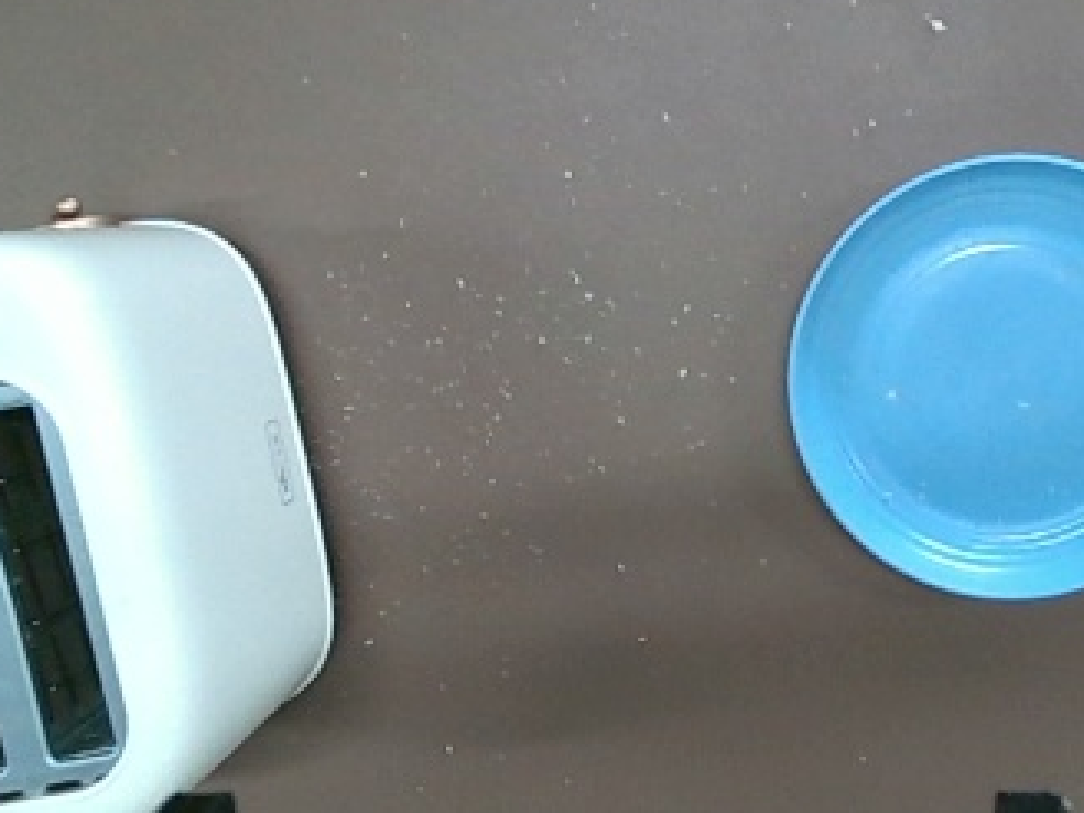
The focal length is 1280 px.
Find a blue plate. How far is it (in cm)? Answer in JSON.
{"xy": [1016, 338], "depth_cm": 57.8}
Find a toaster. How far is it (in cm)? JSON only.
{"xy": [41, 427], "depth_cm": 44.0}
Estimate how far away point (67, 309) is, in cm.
43.9
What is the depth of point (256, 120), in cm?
58.8
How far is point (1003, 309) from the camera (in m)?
0.577
